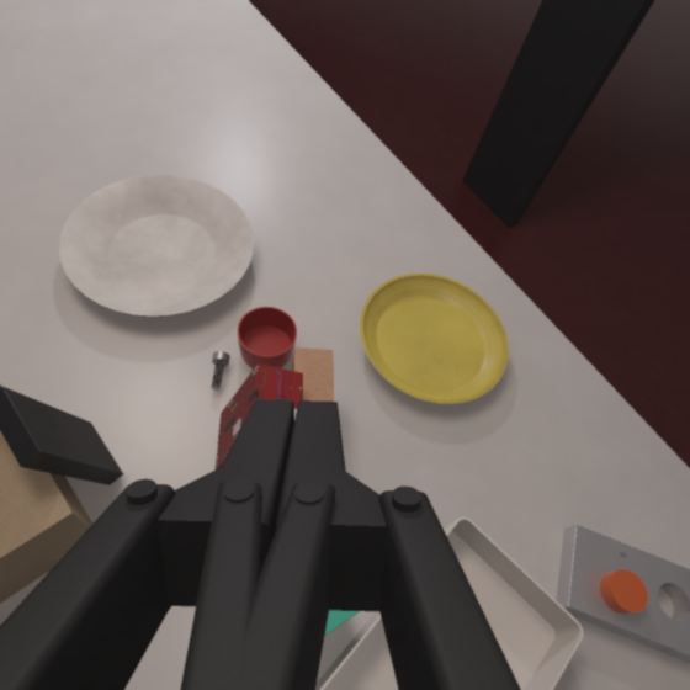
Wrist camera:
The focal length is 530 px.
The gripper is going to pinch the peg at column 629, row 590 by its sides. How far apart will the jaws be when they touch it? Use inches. 1.2
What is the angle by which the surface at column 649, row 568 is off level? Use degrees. 0
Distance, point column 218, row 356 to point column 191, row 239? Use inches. 5.8
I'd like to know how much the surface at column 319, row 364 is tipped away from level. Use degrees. 0
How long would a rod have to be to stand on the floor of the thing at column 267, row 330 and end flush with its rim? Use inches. 1.1
